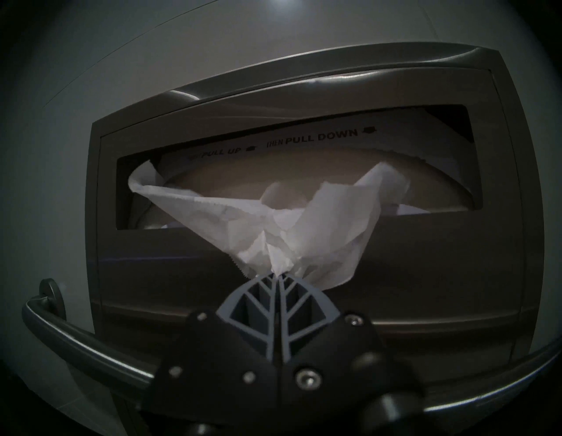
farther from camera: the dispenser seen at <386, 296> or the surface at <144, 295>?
the surface at <144, 295>

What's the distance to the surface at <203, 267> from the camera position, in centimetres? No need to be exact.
17 centimetres

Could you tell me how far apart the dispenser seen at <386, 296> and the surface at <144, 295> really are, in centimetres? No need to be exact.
21 centimetres

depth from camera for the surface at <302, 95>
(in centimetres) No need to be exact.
16 centimetres

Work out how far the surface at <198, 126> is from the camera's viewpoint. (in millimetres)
182 millimetres

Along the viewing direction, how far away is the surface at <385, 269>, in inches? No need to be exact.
5 inches

